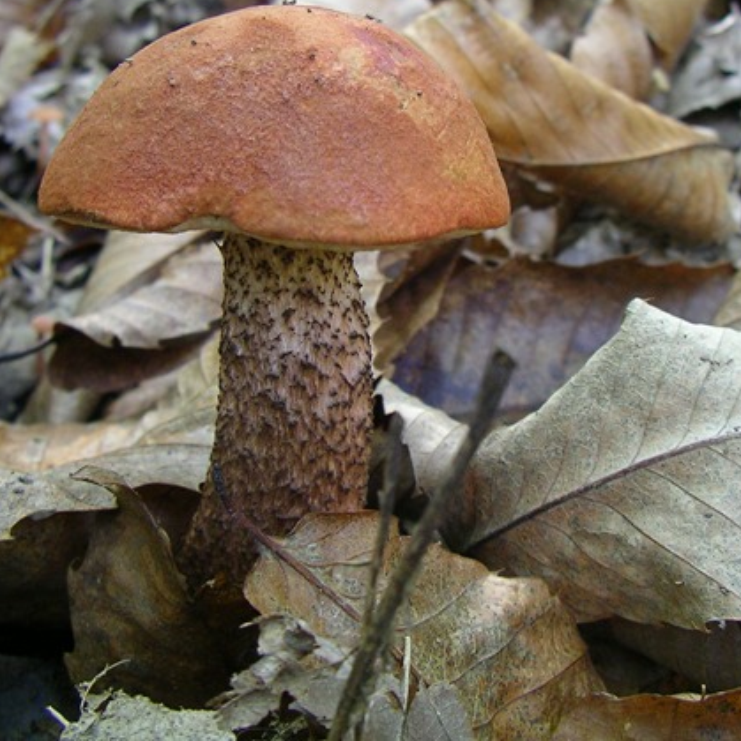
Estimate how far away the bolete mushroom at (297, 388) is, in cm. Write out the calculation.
Opposite edges: (171, 34), (363, 507)
Physical size ≈ 9.9 cm
Size in the image = √((363 - 171)² + (507 - 34)²) = 510 px
Focal length ≈ 1240 px
Depth = focal length · physical size / size in the image = 1240 · 9.9 / 510 = 24.1 cm
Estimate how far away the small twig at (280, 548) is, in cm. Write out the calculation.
Opposite edges: (210, 471), (356, 622)
Physical size ≈ 3.6 cm
Size in the image = √((356 - 210)² + (622 - 471)²) = 210 px
Depth = focal length · physical size / size in the image = 1240 · 3.6 / 210 = 21.3 cm
